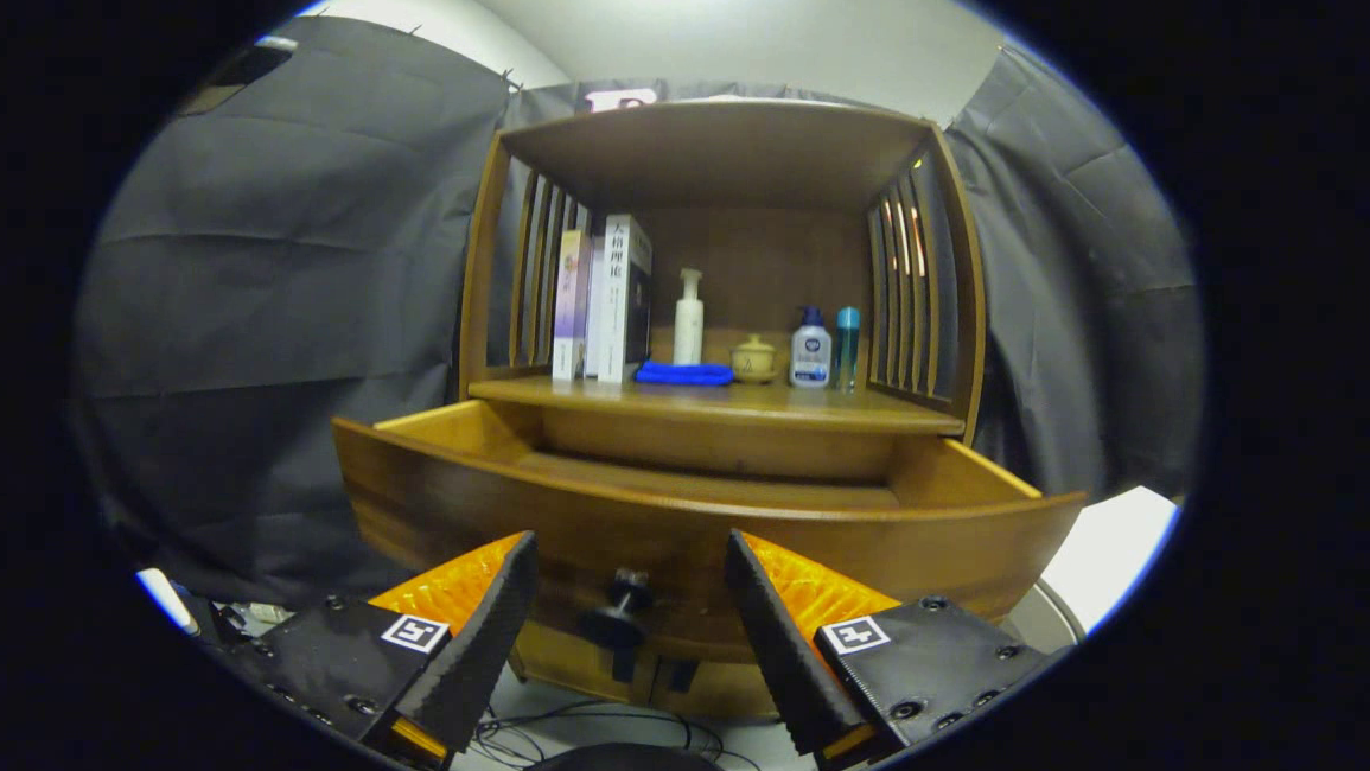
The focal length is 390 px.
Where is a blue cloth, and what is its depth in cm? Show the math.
Location: (662, 374)
Endpoints: (637, 371), (733, 376)
Apparent span = √((733 − 637)² + (376 − 371)²) = 96 px
Real span ≈ 13.5 cm
Depth = focal length × real span / apparent span = 390 × 13.5 / 96 = 54.8 cm
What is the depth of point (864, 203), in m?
0.528
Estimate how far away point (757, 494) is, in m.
0.408
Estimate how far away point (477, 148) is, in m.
1.009
